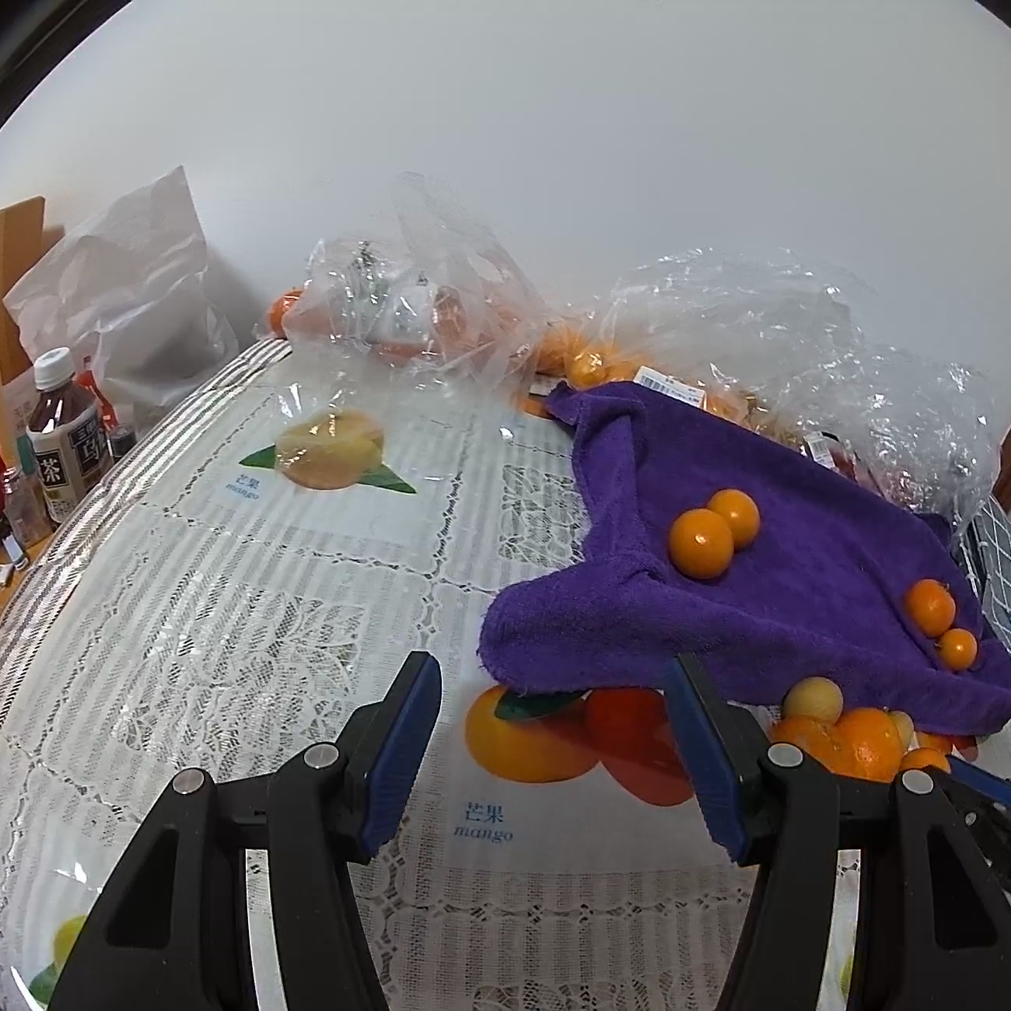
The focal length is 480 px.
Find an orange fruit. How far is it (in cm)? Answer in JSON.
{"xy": [731, 503], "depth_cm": 24.8}
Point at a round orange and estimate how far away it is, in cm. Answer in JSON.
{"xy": [701, 538], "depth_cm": 21.7}
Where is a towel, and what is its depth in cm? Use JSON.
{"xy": [804, 602], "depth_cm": 24.6}
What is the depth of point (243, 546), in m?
0.162
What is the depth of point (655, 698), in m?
0.173
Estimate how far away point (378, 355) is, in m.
0.261
